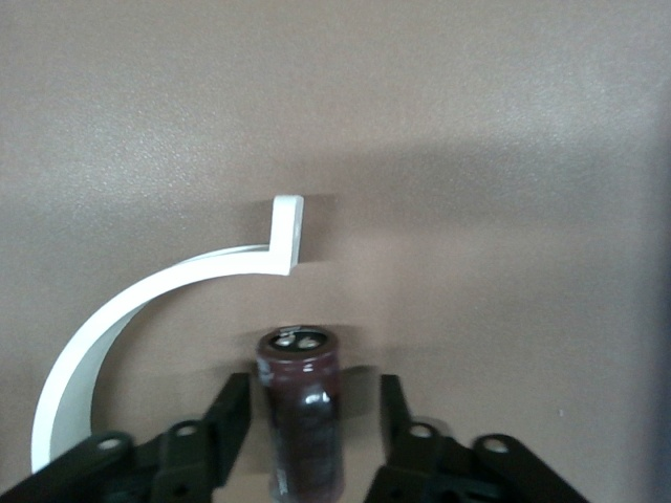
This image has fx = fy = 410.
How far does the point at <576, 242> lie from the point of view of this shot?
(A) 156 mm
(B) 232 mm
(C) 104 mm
(A)
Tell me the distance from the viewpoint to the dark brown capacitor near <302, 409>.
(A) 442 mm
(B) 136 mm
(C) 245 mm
(B)
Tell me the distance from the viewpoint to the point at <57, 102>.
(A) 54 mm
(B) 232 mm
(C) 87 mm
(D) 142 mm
(D)
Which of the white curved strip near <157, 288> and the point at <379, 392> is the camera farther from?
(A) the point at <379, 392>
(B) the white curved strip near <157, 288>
(A)
